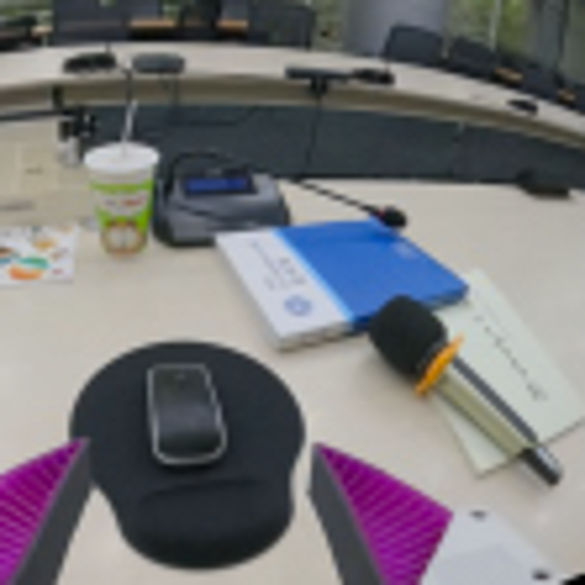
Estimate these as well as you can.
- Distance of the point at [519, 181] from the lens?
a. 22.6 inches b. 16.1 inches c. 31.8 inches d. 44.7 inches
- d
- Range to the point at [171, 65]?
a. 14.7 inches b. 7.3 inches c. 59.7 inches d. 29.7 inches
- c
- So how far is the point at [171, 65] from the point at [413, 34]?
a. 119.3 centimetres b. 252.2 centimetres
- b
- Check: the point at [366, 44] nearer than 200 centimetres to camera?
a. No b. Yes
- a
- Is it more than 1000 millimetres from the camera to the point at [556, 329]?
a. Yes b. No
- b
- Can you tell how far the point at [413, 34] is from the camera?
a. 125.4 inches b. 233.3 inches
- a
